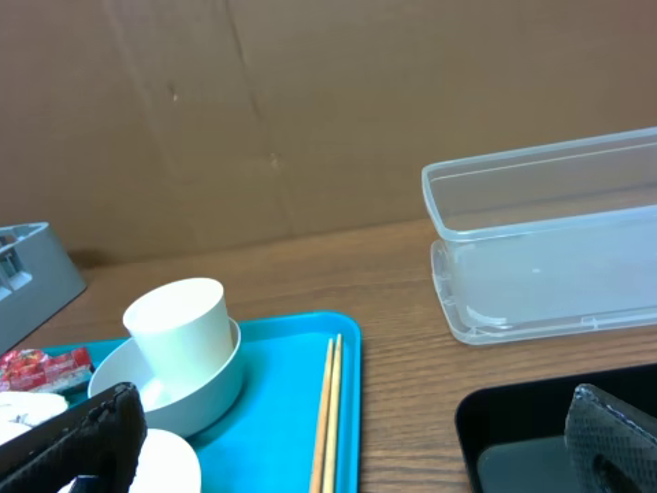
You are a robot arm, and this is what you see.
Q: For this image, determine the depth of the cup. (Unit: inches)
A: 13.4
Q: Tell me if the cup would slide into a 5 inches opening without touching the sides. (Y/N)
A: Y
